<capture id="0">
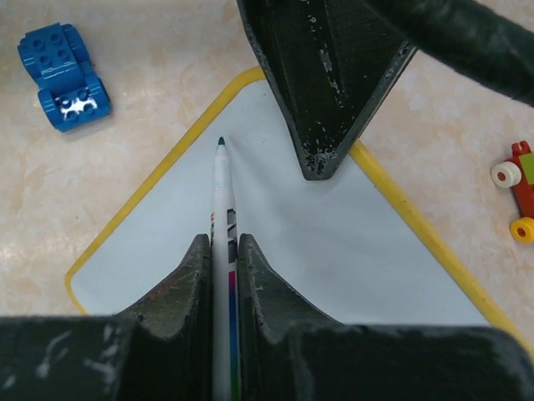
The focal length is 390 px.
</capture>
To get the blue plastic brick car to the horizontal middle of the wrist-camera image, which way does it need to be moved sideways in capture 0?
Right
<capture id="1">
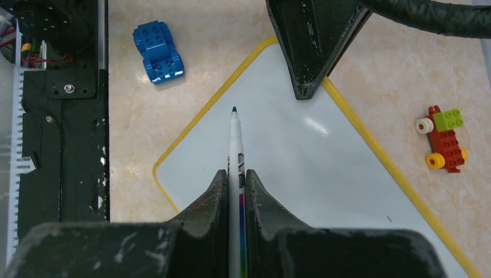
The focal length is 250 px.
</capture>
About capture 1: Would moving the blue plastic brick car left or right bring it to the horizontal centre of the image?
Right
